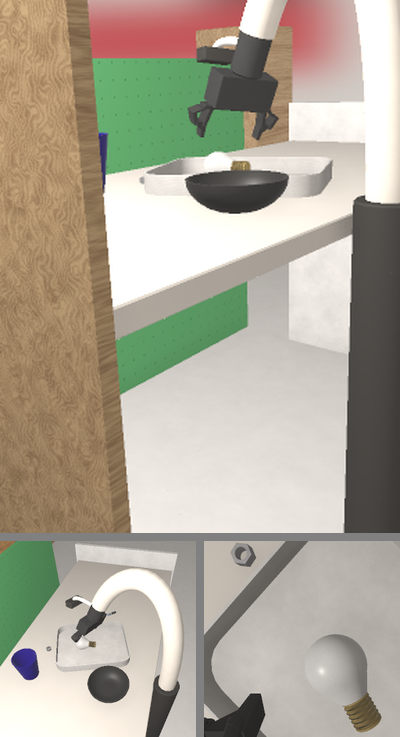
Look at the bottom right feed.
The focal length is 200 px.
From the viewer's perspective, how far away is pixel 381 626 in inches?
7.35

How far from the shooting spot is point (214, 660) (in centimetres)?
23.4

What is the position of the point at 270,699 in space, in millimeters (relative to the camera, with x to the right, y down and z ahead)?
(-33, 64, 220)

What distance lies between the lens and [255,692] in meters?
0.224

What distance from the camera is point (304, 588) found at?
8.06 inches

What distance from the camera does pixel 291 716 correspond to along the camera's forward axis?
21.4 cm

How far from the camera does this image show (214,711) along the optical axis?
204mm

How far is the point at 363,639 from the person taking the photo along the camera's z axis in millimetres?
192

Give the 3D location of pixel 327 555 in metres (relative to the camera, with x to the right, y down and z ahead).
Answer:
(0.025, -0.081, 0.197)

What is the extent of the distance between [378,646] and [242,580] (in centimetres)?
15.6

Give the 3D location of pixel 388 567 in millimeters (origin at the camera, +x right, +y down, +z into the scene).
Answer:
(81, -68, 183)

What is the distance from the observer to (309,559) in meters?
0.202

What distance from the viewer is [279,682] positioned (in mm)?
216
